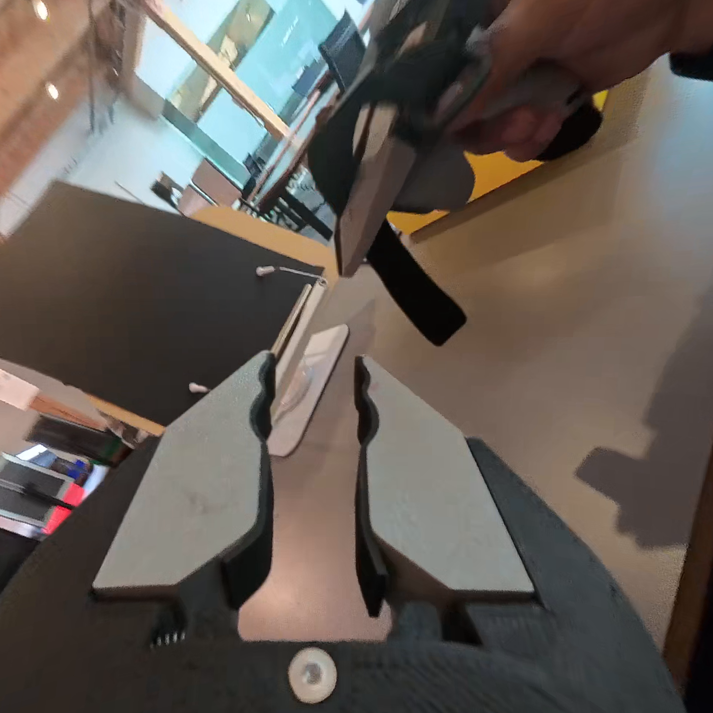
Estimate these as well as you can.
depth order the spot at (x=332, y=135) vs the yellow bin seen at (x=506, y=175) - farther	the yellow bin seen at (x=506, y=175)
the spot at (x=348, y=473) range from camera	16.7in
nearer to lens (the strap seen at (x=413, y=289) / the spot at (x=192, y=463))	the spot at (x=192, y=463)
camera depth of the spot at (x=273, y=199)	126.1in
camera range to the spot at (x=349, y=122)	7.6in
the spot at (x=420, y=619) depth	2.2in
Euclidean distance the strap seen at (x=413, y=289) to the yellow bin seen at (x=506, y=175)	14.1in
